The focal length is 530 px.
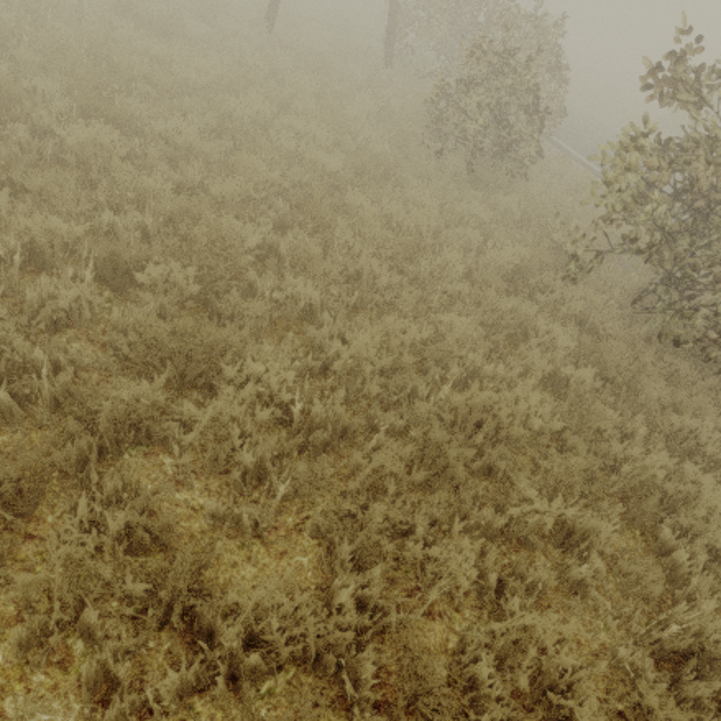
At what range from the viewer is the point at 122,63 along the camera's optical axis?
8674 millimetres

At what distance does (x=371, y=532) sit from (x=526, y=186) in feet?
28.9

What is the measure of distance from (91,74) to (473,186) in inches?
255

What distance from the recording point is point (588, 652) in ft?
11.5

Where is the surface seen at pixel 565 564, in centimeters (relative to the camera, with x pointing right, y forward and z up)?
(161, 396, -161)

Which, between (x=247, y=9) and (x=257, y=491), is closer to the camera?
(x=257, y=491)

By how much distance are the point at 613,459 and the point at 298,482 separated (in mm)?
3230

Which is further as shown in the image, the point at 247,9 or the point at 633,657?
the point at 247,9

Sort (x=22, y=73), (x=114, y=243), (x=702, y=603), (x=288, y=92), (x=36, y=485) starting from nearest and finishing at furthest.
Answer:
(x=36, y=485) < (x=702, y=603) < (x=114, y=243) < (x=22, y=73) < (x=288, y=92)

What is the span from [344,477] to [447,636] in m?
1.36

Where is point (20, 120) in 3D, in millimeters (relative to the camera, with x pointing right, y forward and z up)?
(-4085, 6729, 2862)

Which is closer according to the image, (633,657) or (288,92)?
(633,657)

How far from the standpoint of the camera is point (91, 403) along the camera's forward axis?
330 centimetres

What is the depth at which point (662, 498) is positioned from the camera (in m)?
4.91

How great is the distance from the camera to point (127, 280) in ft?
15.8

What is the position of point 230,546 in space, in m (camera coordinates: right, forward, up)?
(-0.84, 3.39, -1.22)

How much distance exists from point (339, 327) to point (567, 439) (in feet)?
7.84

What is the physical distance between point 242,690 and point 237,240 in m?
4.28

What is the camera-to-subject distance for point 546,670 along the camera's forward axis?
294 centimetres

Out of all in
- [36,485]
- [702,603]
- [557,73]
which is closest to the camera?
[36,485]

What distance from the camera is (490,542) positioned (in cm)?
401

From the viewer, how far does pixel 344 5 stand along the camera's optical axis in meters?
23.1

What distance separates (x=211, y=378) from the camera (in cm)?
423
